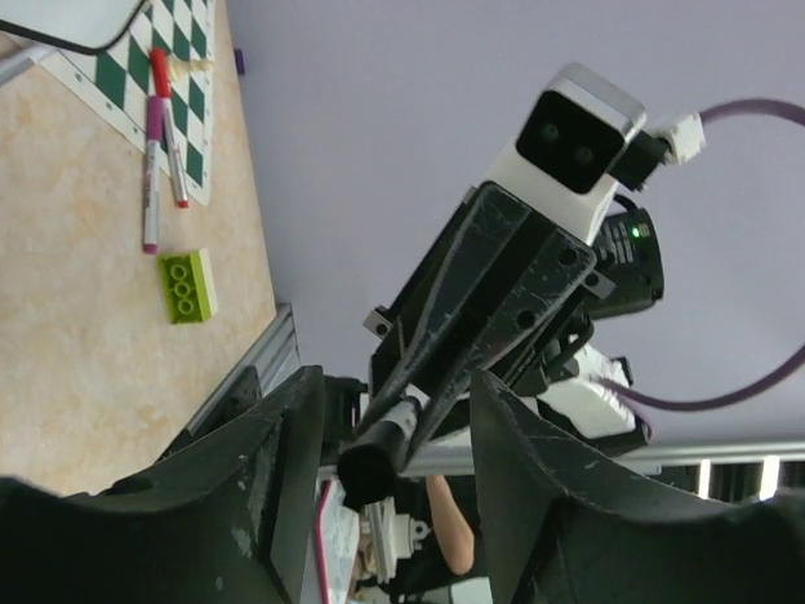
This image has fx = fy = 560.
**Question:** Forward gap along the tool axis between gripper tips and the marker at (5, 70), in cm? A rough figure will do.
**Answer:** 23 cm

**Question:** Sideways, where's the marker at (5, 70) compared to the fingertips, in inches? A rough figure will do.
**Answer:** left: 9 in

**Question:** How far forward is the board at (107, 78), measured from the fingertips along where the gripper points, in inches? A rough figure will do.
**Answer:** 13 in

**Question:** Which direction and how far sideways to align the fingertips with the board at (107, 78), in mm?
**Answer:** left: 222 mm

